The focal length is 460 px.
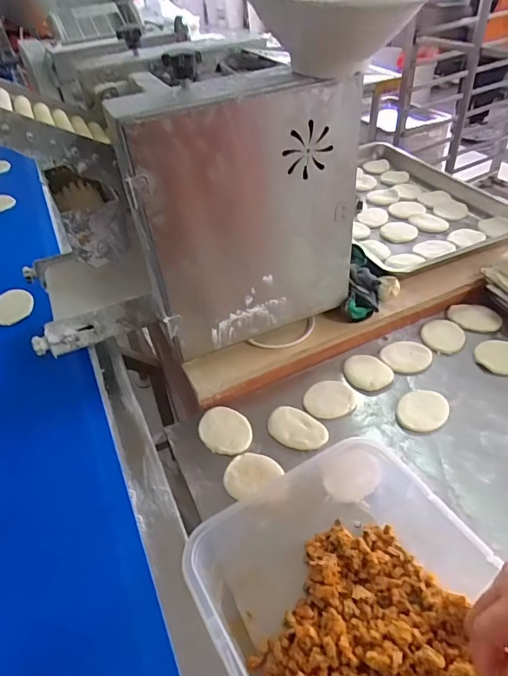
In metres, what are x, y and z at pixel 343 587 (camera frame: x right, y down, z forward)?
(0.107, 0.299, 0.551)

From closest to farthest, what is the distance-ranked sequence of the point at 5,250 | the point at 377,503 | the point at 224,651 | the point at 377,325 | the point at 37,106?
the point at 224,651
the point at 377,503
the point at 37,106
the point at 377,325
the point at 5,250

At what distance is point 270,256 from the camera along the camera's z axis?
717 millimetres

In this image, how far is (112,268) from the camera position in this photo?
0.812 meters

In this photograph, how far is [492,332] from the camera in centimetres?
86.8

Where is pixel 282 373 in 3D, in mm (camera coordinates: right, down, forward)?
(51, 63, 812)

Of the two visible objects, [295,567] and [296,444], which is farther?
[296,444]

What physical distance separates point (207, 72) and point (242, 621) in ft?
2.697

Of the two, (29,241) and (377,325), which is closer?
(377,325)

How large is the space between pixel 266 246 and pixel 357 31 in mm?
300

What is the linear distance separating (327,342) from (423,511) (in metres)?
0.369

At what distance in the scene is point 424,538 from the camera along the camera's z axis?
0.551 m

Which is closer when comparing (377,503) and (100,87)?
(377,503)

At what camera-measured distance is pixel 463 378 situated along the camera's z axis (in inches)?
31.37

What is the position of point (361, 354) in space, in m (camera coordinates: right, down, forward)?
(0.201, 0.031, 0.856)

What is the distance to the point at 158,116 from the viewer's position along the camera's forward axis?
0.525m

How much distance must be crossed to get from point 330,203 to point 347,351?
0.931 ft

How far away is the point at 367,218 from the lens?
3.648ft

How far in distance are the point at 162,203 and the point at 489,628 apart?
0.552 meters

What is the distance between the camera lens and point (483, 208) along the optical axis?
3.515ft

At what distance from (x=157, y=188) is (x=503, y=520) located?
0.632m

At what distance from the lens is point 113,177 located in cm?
64.1

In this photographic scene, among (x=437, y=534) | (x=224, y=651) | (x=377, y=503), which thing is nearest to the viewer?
(x=224, y=651)
